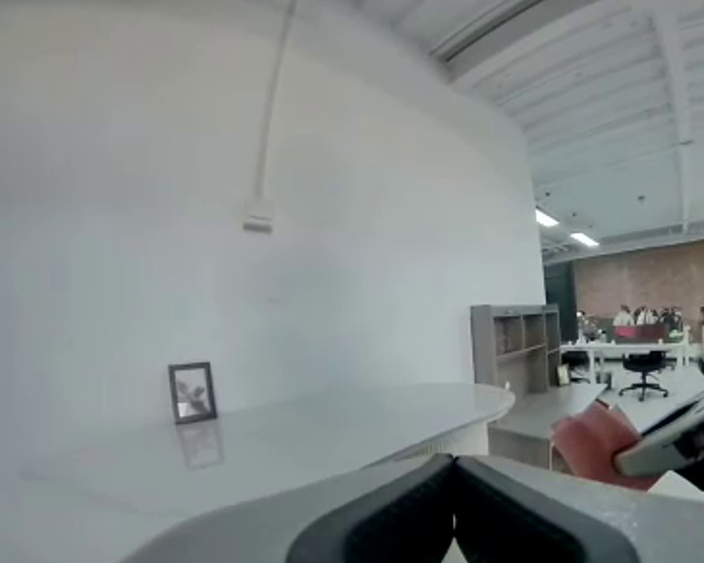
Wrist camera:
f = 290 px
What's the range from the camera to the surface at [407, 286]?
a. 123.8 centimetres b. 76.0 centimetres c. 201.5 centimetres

a. 123.8 centimetres

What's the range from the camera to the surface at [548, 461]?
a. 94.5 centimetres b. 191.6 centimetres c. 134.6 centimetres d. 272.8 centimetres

a. 94.5 centimetres

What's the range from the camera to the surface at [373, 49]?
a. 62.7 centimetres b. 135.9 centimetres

b. 135.9 centimetres

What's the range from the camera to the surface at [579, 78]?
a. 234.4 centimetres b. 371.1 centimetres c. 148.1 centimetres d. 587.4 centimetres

c. 148.1 centimetres

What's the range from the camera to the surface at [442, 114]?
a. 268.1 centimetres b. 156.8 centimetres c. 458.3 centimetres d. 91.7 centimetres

b. 156.8 centimetres

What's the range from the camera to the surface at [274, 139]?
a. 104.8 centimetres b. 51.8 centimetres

a. 104.8 centimetres

